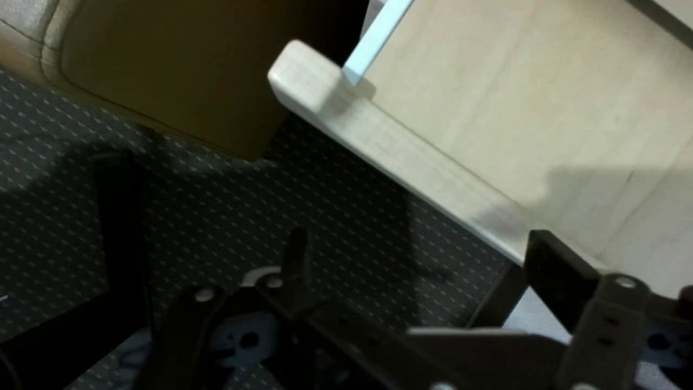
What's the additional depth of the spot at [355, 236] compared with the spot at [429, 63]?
About 71.6 centimetres
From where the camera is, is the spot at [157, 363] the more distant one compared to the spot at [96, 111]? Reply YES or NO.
NO
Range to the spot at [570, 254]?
About 13.5 centimetres
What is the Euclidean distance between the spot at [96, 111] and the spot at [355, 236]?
About 61.2 centimetres
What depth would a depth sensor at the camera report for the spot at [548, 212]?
About 16.3 centimetres
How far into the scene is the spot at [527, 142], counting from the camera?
About 16.2 centimetres
